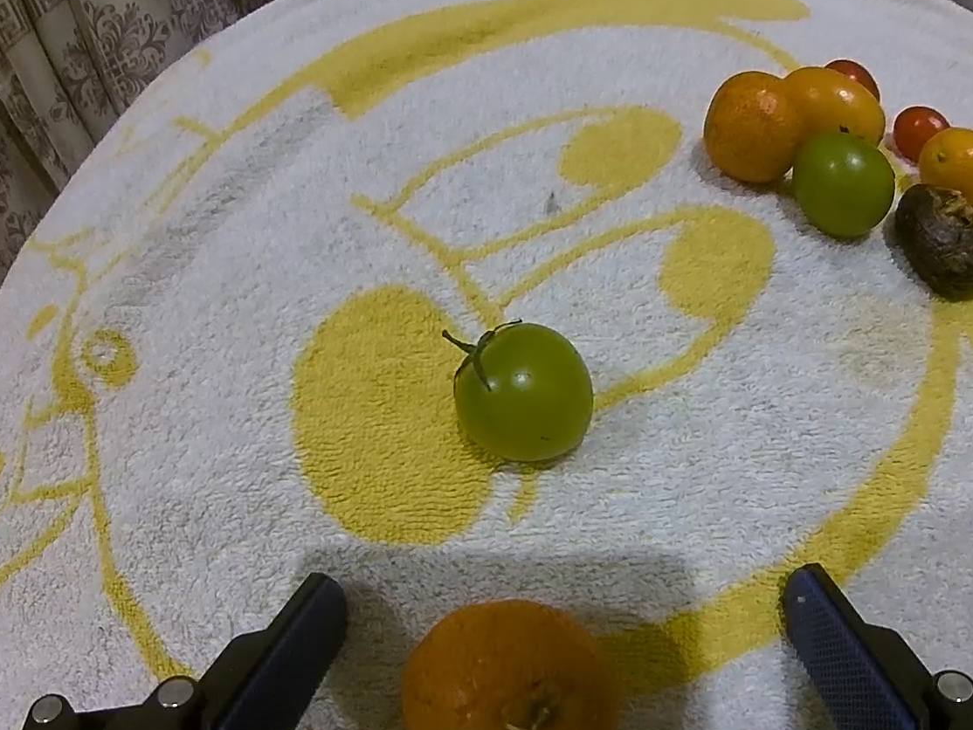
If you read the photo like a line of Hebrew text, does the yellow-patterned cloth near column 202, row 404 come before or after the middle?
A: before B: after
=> B
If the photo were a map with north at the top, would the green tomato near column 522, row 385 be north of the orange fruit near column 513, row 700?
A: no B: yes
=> B
